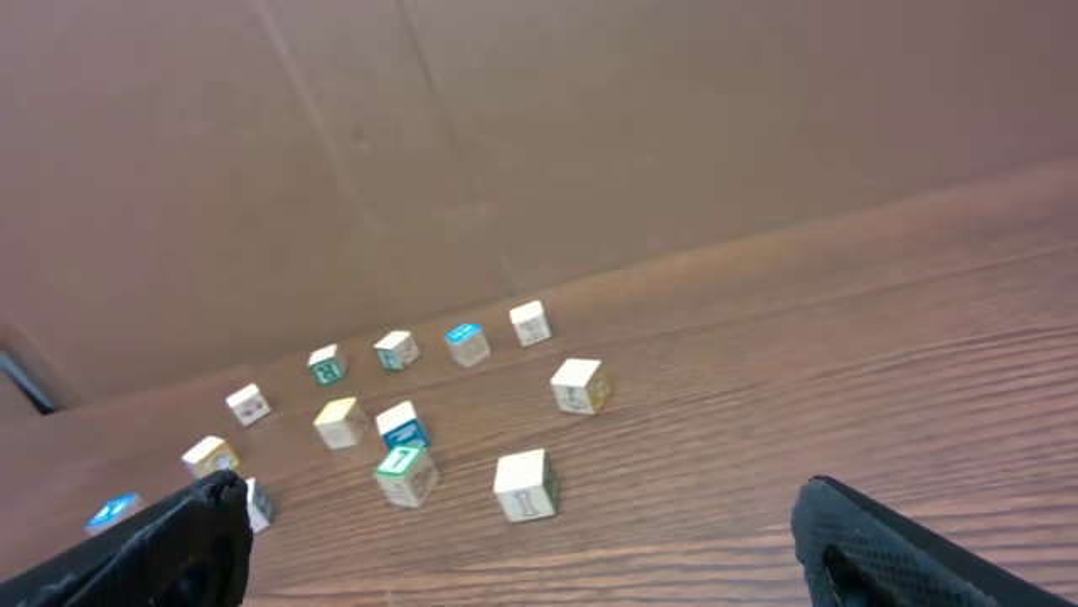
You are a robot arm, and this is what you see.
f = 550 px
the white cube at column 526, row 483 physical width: 3.4 cm
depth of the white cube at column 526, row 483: 32.7 cm
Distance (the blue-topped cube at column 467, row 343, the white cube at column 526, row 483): 22.2 cm
